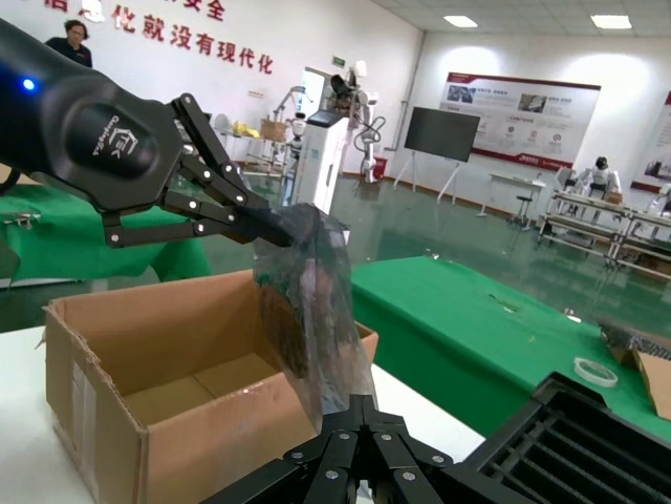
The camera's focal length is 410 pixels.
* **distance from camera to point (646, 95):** 230.1in.
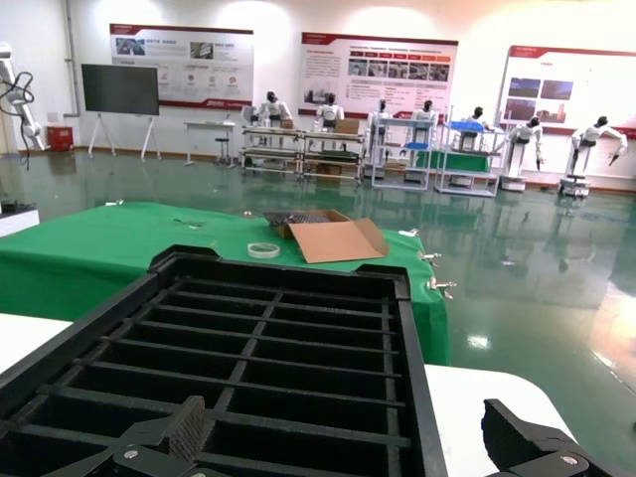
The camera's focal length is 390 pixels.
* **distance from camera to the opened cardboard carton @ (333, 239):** 36.8in.
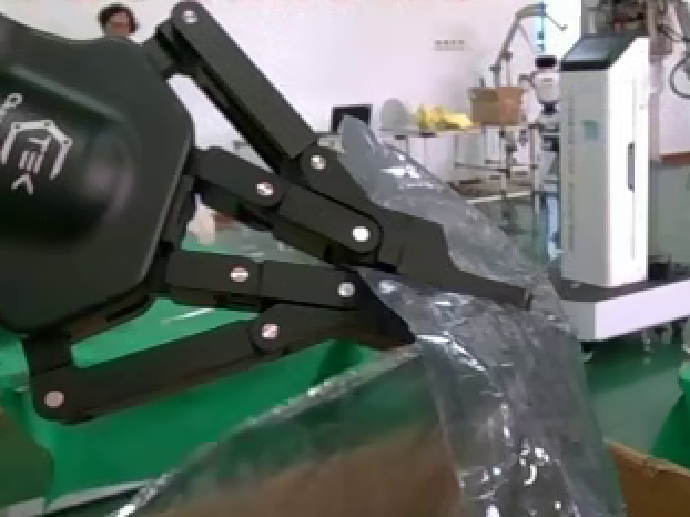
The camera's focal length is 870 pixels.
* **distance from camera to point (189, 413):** 54.0in.
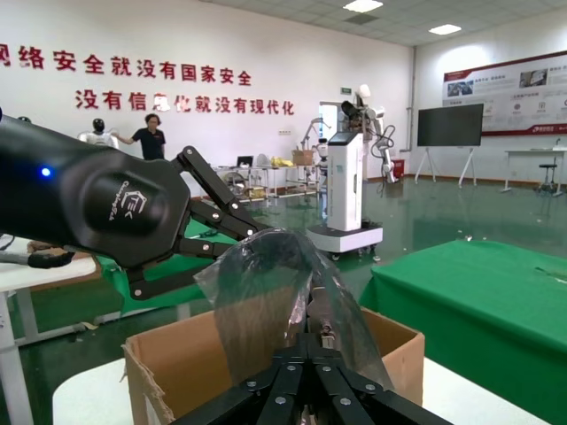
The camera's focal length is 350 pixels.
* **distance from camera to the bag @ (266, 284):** 6.8in.
